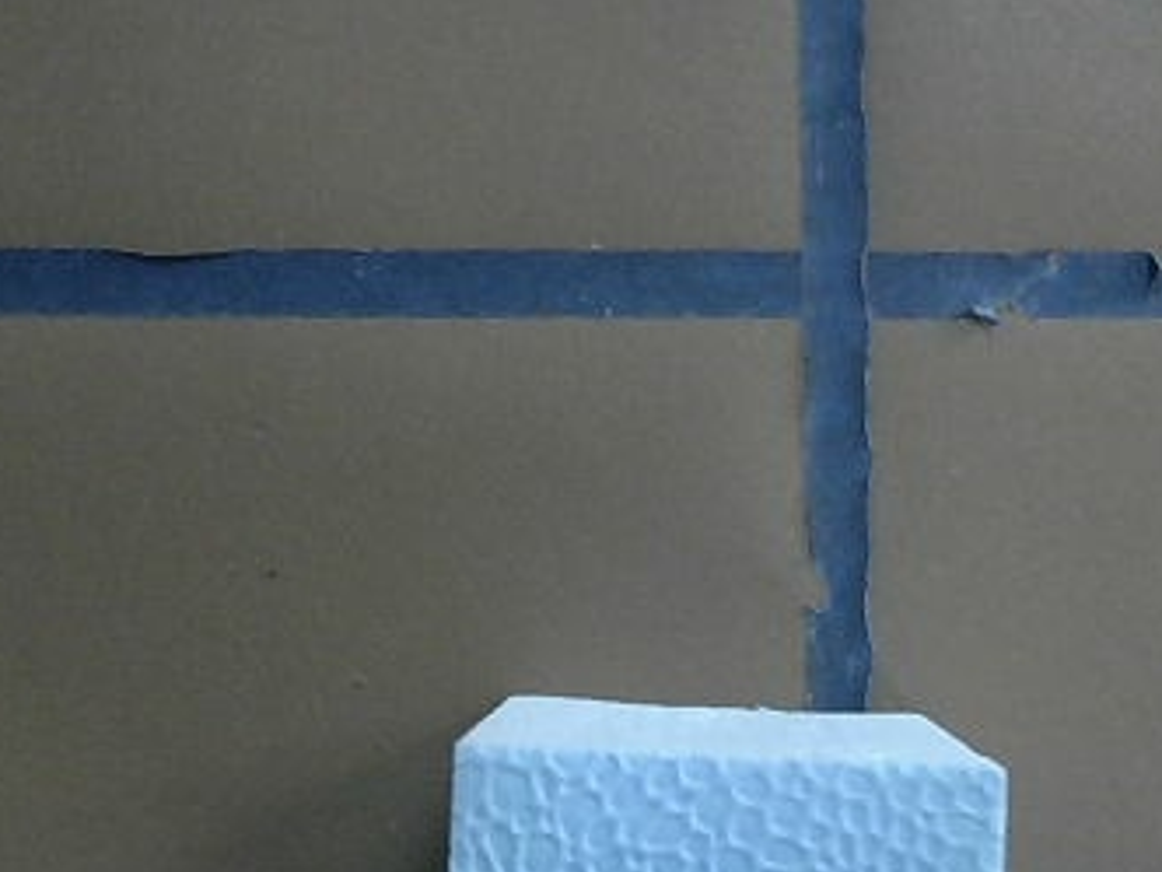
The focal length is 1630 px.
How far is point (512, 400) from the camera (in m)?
0.231
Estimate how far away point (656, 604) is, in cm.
23.1
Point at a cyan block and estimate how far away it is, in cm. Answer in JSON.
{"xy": [582, 796], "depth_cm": 17.3}
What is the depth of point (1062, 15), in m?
0.237
